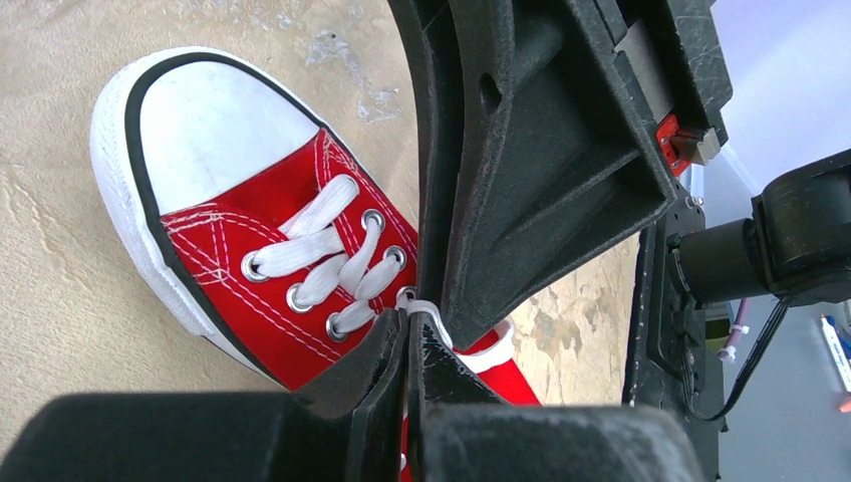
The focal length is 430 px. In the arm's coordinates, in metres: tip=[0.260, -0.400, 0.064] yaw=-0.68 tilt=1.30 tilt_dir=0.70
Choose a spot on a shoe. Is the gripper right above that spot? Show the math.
Shoe: at (267, 235)
Spot straight below the gripper: (409, 318)
Offset right in the picture ≈ -0.049 m
Offset up in the picture ≈ 0.019 m
Picture right, in the arm's axes = (cos(yaw), sin(yaw)) = (cos(-0.68), sin(-0.68)) = (0.778, -0.629)
Picture up, in the arm's axes = (-sin(yaw), cos(yaw)) = (0.629, 0.778)
Move = offset right × picture right + offset up × picture up = -0.049 × (0.778, -0.629) + 0.019 × (0.629, 0.778) = (-0.026, 0.046) m
Target = tip + move = (0.260, -0.400) + (-0.026, 0.046) = (0.234, -0.354) m
Distance to move = √((-0.026)² + 0.046²) = 0.053 m
Lined up (within 0.02 m)? 0.053 ≥ 0.02, so no
